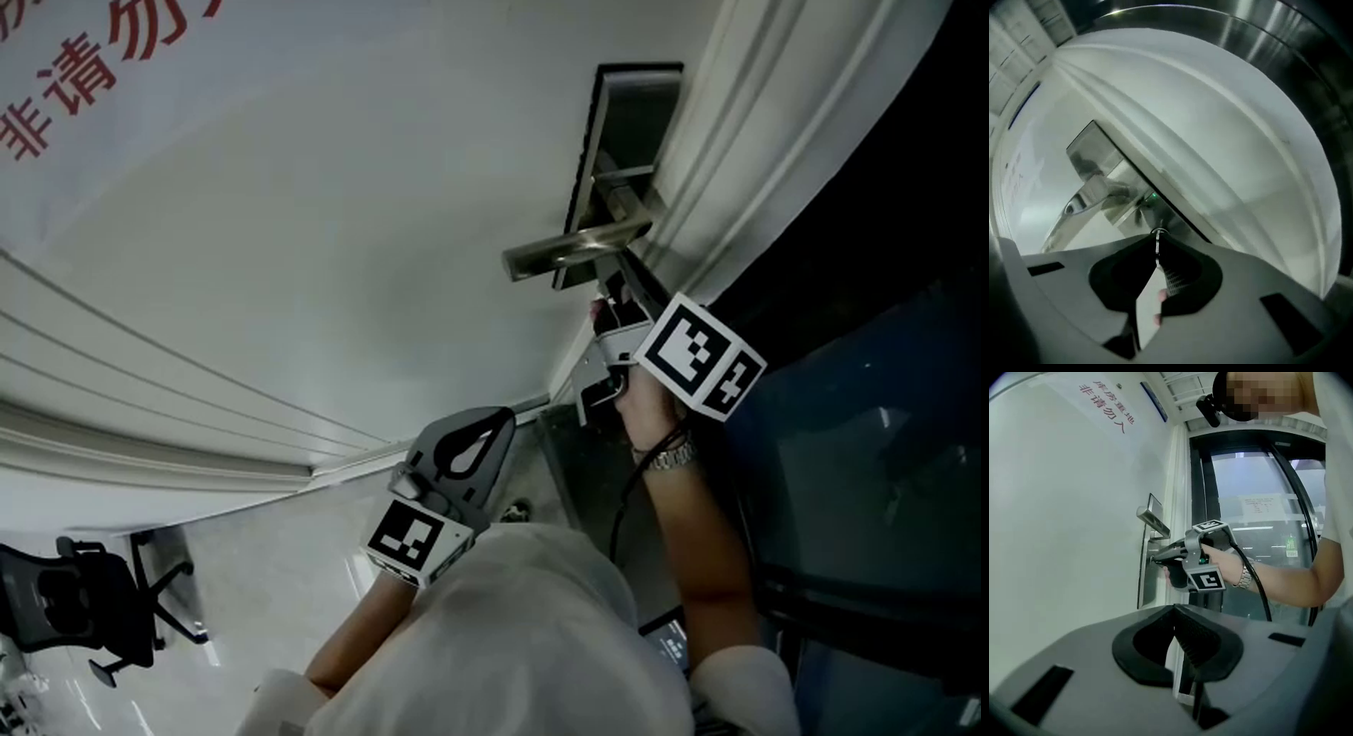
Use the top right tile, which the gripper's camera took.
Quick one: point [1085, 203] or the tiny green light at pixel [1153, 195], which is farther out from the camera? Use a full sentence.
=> Given the tiny green light at pixel [1153, 195] and point [1085, 203], the farther one from the lens is the tiny green light at pixel [1153, 195].
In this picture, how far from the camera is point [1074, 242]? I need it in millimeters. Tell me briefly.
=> The camera sees point [1074, 242] at a depth of 121 mm.
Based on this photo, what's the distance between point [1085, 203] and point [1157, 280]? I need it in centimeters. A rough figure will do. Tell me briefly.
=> distance from point [1085, 203] to point [1157, 280] is roughly 15 cm
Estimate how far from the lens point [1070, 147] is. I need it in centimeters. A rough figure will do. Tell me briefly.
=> Point [1070, 147] lies at roughly 13 cm from the camera.
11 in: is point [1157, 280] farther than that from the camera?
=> no
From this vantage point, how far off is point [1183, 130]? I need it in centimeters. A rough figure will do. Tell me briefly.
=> The camera is separated from point [1183, 130] by 10 cm.
